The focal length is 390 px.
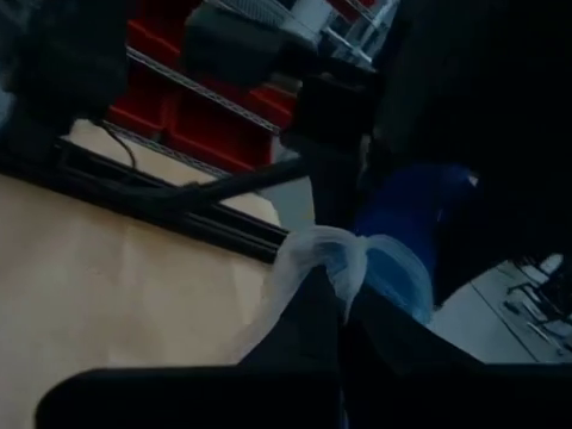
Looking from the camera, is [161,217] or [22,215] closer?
[22,215]

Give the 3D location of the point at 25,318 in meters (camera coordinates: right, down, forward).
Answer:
(-0.189, 0.076, 0.284)

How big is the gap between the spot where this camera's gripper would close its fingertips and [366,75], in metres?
0.081

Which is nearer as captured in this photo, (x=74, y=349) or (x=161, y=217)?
(x=74, y=349)

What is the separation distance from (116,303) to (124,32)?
0.789 feet

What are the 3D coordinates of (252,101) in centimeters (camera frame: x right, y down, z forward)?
(-15.9, -53.2, 183.6)

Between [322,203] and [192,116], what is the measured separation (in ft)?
6.167

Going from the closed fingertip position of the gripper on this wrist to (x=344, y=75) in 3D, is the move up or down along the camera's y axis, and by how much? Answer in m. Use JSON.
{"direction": "up", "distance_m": 0.073}

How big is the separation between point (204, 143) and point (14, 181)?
1.487 m

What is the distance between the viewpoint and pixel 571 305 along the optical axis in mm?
3875

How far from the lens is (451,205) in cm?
13.6

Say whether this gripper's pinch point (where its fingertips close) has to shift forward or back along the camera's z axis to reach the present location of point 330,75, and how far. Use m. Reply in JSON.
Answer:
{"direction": "forward", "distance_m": 0.038}

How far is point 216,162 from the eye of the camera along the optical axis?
1862 mm

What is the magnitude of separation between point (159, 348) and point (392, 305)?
0.298 meters

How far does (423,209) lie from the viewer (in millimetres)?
134

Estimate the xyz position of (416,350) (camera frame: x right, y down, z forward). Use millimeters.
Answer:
(21, 22, 61)

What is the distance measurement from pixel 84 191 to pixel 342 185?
1.149 ft

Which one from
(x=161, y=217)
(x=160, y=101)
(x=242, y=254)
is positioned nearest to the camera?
(x=161, y=217)

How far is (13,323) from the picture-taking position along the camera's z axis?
0.276 m

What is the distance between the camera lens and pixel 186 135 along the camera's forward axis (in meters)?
1.806

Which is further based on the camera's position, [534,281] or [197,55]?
[534,281]

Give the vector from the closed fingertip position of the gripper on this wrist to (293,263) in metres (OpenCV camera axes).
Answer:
(-0.012, -0.005, 0.005)

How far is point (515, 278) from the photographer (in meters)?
4.564

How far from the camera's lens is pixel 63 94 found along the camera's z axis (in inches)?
13.90

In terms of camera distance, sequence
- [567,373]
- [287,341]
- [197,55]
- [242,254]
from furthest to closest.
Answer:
[242,254]
[197,55]
[287,341]
[567,373]

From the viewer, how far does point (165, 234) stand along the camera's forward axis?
0.450 m

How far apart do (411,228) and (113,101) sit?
334mm
